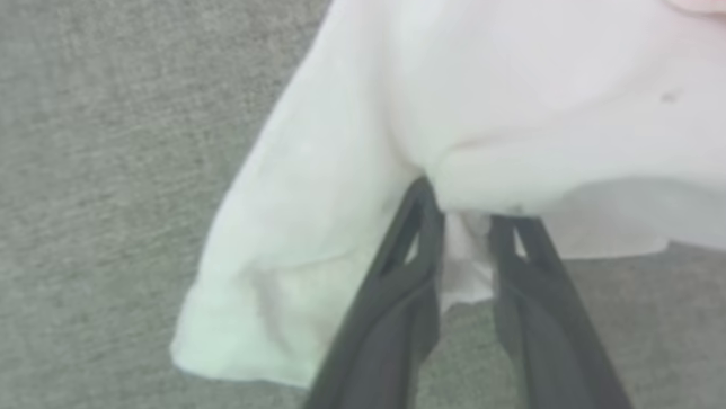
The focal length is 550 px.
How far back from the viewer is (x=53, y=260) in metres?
0.130

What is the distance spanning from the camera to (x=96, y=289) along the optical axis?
129 mm

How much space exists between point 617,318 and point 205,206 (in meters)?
0.087

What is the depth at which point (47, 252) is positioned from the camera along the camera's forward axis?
130 millimetres

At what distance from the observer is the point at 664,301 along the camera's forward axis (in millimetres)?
105

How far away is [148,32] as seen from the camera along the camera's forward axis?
0.120 metres

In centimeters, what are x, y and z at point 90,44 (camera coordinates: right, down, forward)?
(-5.5, -3.3, 12.3)

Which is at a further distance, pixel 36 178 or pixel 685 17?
pixel 36 178

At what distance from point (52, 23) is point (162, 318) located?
6.5 cm

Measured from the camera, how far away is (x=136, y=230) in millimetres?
125

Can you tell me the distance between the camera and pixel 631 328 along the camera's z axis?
4.21 inches

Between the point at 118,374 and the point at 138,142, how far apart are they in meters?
0.049

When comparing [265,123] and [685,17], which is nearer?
[685,17]

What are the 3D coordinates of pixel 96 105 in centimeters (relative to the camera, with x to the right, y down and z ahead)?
(-5.3, -2.1, 12.4)

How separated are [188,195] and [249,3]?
0.041 meters

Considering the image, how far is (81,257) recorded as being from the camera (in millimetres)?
128

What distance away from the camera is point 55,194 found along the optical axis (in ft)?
0.420

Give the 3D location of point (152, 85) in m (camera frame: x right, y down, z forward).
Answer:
(-0.042, -0.024, 0.121)

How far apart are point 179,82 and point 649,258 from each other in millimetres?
101
